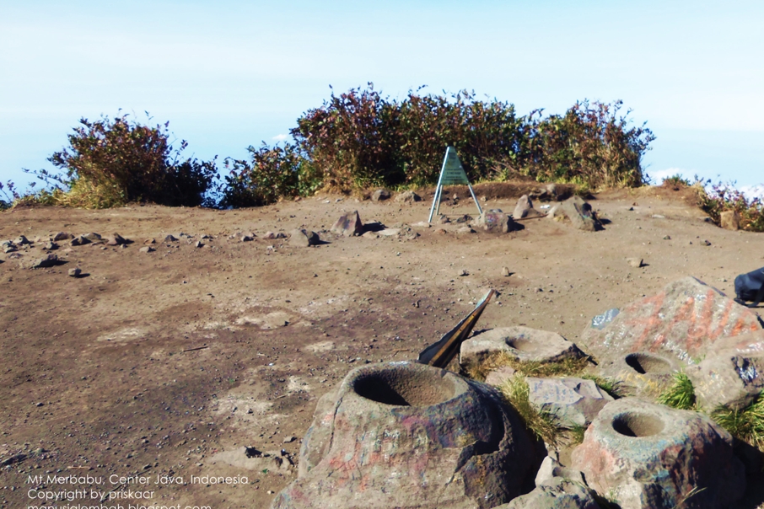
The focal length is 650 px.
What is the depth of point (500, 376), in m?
4.867
